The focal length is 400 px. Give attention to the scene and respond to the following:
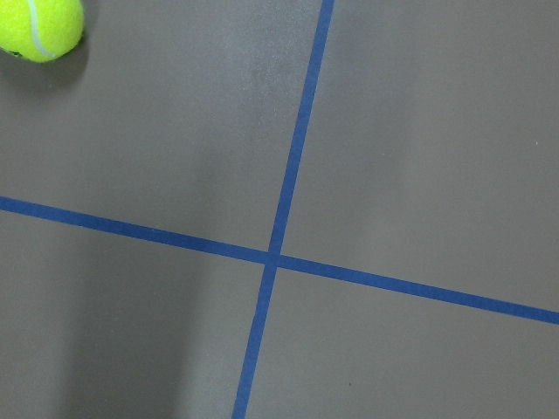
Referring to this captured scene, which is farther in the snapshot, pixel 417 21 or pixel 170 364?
pixel 417 21

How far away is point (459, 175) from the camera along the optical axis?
342 millimetres

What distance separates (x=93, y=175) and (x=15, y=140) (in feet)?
0.212

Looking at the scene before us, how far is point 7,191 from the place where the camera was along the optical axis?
0.307 meters

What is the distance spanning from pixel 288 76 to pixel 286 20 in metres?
0.048

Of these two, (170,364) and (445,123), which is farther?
(445,123)

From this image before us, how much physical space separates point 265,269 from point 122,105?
0.173 m

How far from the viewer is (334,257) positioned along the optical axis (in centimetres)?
32.8

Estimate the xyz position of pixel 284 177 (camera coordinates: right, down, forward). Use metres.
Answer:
(0.004, -0.025, 0.328)

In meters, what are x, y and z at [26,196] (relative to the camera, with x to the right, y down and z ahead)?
(-0.194, -0.009, 0.308)

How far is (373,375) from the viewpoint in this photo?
1.071 feet

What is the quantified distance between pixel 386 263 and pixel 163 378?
0.198 meters

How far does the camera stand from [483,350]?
33.6cm

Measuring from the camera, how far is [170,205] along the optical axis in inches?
12.53

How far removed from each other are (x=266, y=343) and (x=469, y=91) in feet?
0.896

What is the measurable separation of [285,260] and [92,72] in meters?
0.214

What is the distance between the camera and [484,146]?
34.6 cm

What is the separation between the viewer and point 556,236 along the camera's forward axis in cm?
34.8

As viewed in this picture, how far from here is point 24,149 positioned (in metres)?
0.310

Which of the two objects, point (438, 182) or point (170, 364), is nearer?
point (170, 364)

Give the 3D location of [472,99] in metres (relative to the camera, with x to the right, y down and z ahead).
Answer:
(0.167, -0.094, 0.348)
